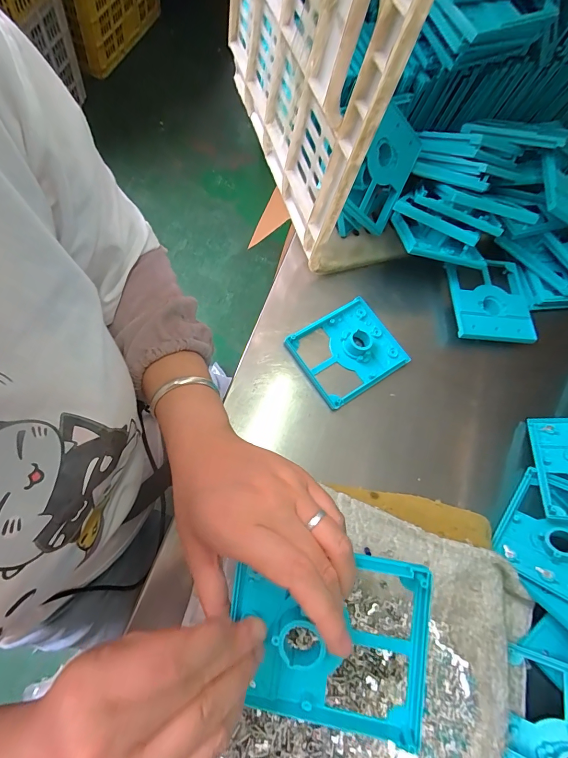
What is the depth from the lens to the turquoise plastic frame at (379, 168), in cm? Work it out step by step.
Edge pixels: (399, 108), (341, 237)
True span parallel to the image plane ≈ 16.0 cm
Span in pixels = √((399 − 341)² + (237 − 108)²) = 141 px
Focal length ≈ 370 px
Depth = focal length × true span / span in pixels = 370 × 16.0 / 141 = 42.0 cm
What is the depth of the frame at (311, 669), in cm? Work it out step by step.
Edge pixels: (230, 617), (429, 617)
True span parallel to the image plane ≈ 11.6 cm
Span in pixels = 429 − 230 = 199 px
Depth = focal length × true span / span in pixels = 370 × 11.6 / 199 = 21.6 cm
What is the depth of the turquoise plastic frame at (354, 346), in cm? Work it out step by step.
Edge pixels: (306, 377), (384, 325)
True span parallel to the image plane ≈ 10.7 cm
Span in pixels = √((384 − 306)² + (377 − 325)²) = 94 px
Depth = focal length × true span / span in pixels = 370 × 10.7 / 94 = 42.1 cm
